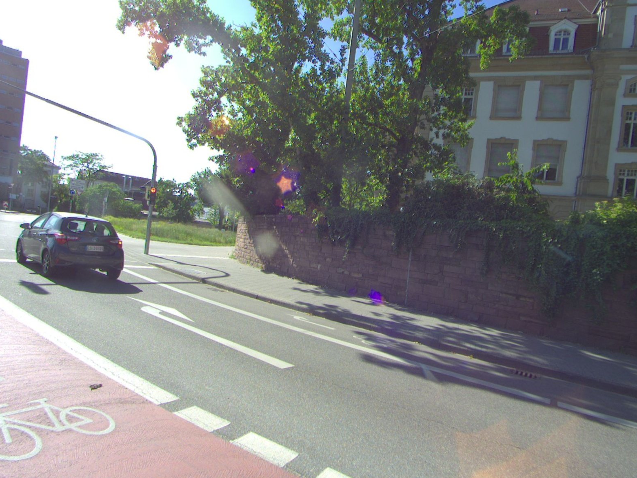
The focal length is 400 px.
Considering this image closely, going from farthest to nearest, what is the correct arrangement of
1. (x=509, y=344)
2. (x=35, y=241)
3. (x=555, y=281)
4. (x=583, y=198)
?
(x=583, y=198) → (x=35, y=241) → (x=555, y=281) → (x=509, y=344)

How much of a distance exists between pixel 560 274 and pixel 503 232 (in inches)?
59.0

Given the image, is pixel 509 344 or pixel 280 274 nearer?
pixel 509 344

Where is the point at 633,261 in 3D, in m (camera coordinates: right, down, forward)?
(6.54, 0.46, 8.44)

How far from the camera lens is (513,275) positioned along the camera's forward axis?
31.8 ft

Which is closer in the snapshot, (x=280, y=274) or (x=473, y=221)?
(x=473, y=221)

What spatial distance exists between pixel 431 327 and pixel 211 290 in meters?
6.11

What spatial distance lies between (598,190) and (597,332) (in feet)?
72.5

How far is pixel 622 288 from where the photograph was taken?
8.54 meters

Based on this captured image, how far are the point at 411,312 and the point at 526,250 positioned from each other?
3.14 meters

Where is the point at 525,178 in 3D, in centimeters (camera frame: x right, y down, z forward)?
(610, -170, 1200)

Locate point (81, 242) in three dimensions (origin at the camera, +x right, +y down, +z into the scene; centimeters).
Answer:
(-558, 8, 938)

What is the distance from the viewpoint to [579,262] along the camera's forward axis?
8866mm

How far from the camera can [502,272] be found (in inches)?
389

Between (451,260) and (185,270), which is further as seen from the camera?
(185,270)

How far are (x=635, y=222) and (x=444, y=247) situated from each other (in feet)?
13.3

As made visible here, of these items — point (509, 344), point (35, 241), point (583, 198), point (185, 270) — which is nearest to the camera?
point (509, 344)

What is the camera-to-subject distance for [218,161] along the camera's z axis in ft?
62.3

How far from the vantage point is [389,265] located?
12.0 m

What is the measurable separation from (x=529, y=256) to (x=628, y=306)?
2086 millimetres

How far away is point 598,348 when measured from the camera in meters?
8.61

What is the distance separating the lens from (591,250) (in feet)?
28.7

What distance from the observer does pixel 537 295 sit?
9.40 metres
